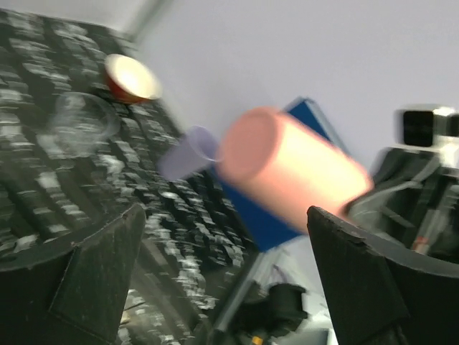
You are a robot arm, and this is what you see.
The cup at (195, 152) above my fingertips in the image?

Yes.

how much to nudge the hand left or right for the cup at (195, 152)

Left by 7.0 centimeters.

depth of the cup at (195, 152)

55.5 centimeters.

